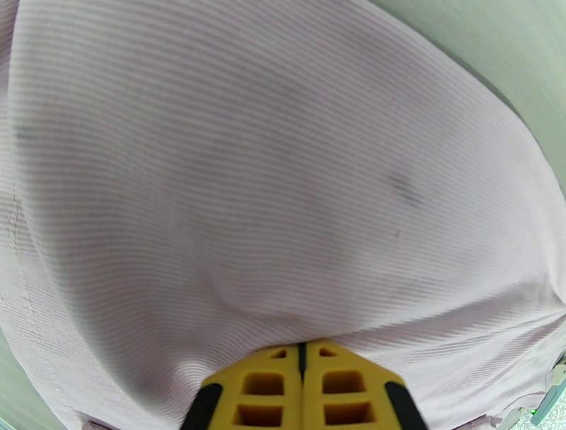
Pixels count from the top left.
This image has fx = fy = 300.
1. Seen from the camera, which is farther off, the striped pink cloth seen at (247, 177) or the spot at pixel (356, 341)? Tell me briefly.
Looks like the spot at pixel (356, 341).
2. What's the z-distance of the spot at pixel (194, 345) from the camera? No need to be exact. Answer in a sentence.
The depth is 80 mm.
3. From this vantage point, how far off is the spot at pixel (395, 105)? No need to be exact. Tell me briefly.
Around 68 mm.
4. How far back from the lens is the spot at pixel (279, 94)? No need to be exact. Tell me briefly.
Roughly 62 mm from the viewpoint.
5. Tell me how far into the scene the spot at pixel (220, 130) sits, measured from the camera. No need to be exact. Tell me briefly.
Approximately 62 mm.
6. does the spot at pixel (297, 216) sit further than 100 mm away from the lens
no
